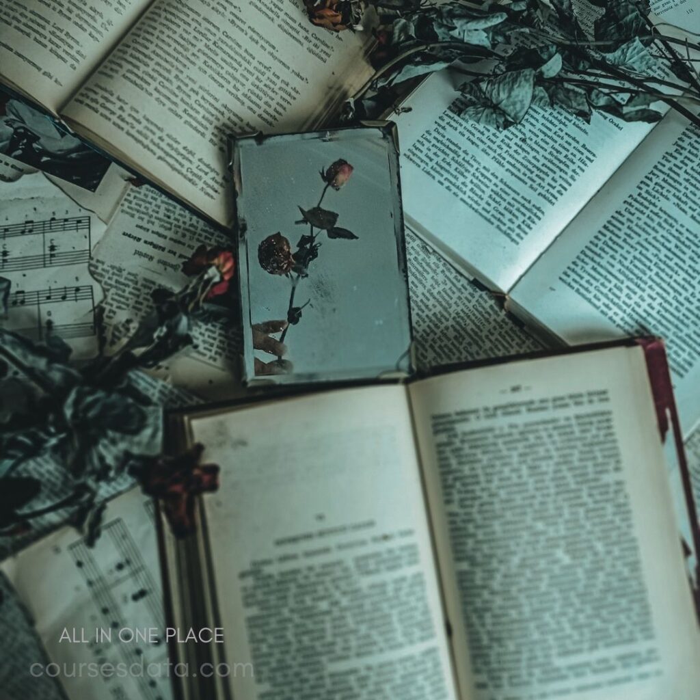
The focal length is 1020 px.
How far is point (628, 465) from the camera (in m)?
0.55
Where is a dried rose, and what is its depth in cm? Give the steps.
Pixel: (178, 485)
Opposite edges: (178, 455), (179, 536)
Size in the image = √((179 - 178)² + (536 - 455)²) = 81 px
True size ≈ 4.3 cm
Distance from the camera = focal length × true size / size in the image = 1020 × 4.3 / 81 = 54.1 cm
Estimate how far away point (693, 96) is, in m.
0.59
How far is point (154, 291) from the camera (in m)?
0.58
